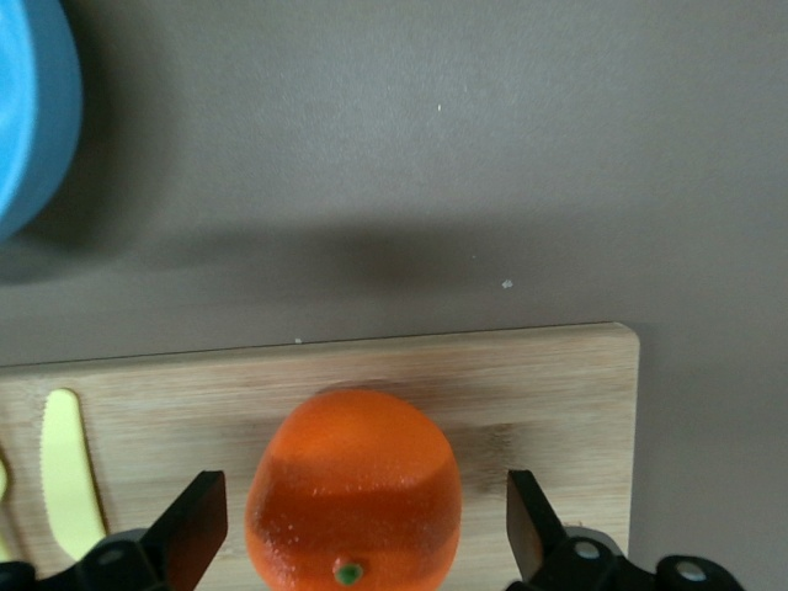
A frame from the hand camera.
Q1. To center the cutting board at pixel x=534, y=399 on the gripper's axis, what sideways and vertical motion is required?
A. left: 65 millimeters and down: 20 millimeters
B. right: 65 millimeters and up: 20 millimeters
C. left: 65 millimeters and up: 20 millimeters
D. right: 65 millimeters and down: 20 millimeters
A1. B

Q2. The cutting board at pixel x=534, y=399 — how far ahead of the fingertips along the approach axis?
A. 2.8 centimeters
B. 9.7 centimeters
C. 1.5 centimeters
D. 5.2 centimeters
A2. A

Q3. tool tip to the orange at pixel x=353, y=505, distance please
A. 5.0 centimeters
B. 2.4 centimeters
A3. B

